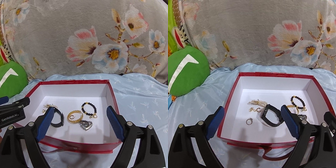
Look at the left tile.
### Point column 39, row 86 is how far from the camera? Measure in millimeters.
About 351 mm.

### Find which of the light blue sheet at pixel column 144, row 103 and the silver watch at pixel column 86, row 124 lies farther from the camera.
The light blue sheet.

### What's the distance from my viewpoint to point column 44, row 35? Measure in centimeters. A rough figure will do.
About 34 cm.

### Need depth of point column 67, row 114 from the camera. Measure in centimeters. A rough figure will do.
About 29 cm.

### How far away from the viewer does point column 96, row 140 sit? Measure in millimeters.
About 194 mm.

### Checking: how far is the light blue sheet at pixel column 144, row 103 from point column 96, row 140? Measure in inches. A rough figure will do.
About 11 in.

